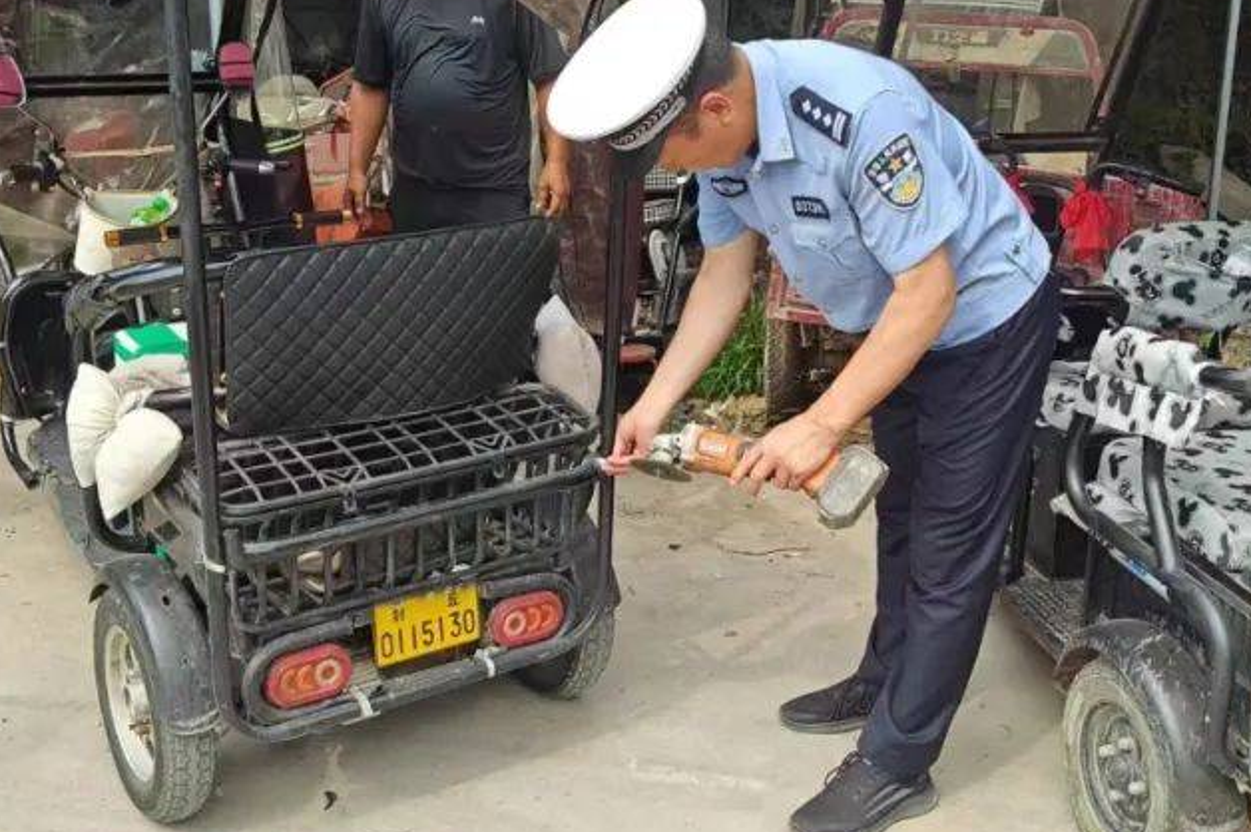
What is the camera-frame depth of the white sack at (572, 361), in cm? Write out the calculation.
Edge pixels: (551, 295), (594, 413)
True size across the line of sight ≈ 31.7 cm
Size in the image = √((594 - 551)² + (413 - 295)²) = 126 px
Focal length ≈ 1360 px
Distance from the camera = focal length · true size / size in the image = 1360 · 31.7 / 126 = 342.2 cm
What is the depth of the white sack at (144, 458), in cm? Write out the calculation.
Edge pixels: (176, 421), (103, 518)
True size across the line of sight ≈ 26.4 cm
Size in the image = √((176 - 103)² + (518 - 421)²) = 121 px
Distance from the camera = focal length · true size / size in the image = 1360 · 26.4 / 121 = 296.7 cm
